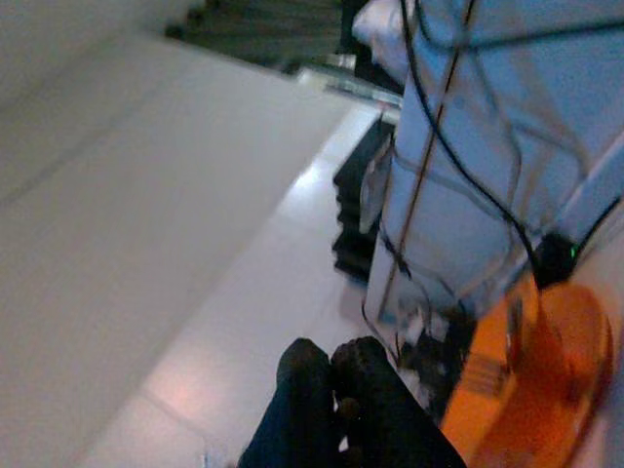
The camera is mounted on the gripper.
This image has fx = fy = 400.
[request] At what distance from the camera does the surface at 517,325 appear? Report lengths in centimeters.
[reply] Approximately 32.2 centimeters.
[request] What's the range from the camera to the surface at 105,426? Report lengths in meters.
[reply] About 0.872 meters.
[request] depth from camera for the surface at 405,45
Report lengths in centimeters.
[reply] About 37.0 centimeters.
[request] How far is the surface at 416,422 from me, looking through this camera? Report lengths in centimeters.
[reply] Estimated at 6.5 centimeters.
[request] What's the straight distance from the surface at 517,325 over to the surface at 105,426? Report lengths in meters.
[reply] Around 0.914 meters, point to point.
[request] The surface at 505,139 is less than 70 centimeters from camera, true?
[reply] yes
